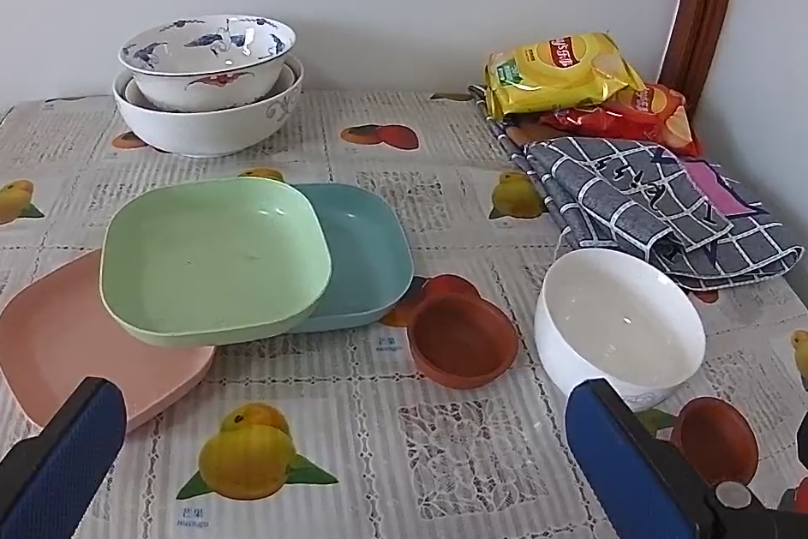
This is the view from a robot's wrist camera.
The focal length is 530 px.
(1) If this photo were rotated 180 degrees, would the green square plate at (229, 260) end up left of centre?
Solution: no
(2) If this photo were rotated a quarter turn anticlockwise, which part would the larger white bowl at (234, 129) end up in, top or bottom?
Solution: bottom
